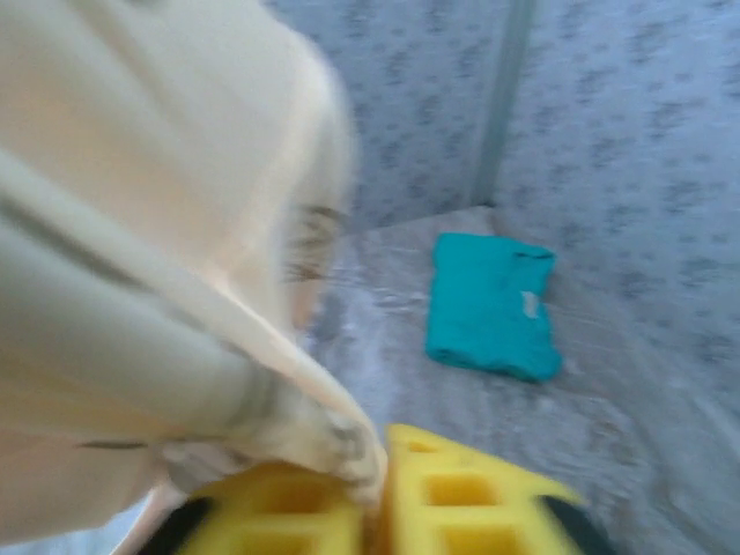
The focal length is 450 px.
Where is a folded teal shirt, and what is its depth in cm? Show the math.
Position in the image: (491, 305)
Edge pixels: (430, 301), (547, 311)
Span in the image = √((547 - 430)² + (311 - 301)²) = 117 px
Physical span ≈ 14.2 cm
Distance = focal length · physical span / span in the image = 450 · 14.2 / 117 = 54.6 cm
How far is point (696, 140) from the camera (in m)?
0.469
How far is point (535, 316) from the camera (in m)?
0.538
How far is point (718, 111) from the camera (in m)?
0.445
